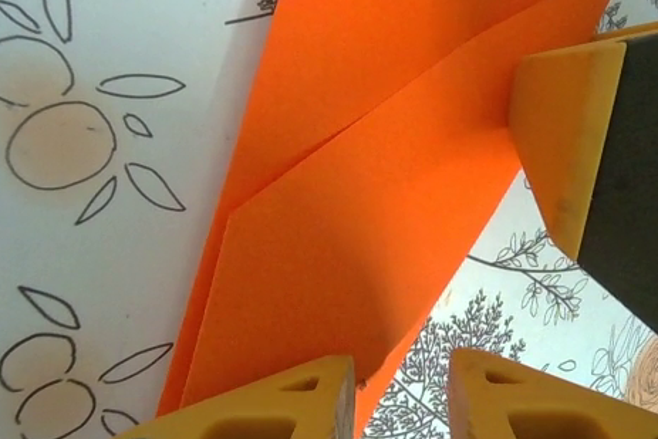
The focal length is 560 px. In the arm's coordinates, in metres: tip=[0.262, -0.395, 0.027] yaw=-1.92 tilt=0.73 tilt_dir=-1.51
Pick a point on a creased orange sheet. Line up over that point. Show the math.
Creased orange sheet: pixel (373, 166)
Where the gripper would land: (355, 349)
Offset right in the picture ≈ 0.003 m
Offset up in the picture ≈ 0.034 m
Picture right, in the arm's axes = (cos(yaw), sin(yaw)) = (cos(-1.92), sin(-1.92)) = (-0.342, -0.940)
Picture up, in the arm's axes = (-sin(yaw), cos(yaw)) = (0.940, -0.342)
Move = offset right * picture right + offset up * picture up = 0.003 * (-0.342, -0.940) + 0.034 * (0.940, -0.342) = (0.031, -0.014) m
New position = tip + move = (0.262, -0.395) + (0.031, -0.014) = (0.293, -0.409) m
Length of the move = sqrt(0.031^2 + (-0.014)^2) = 0.034 m
Lined up before the move (within 0.02 m)? 0.034 >= 0.02, so no
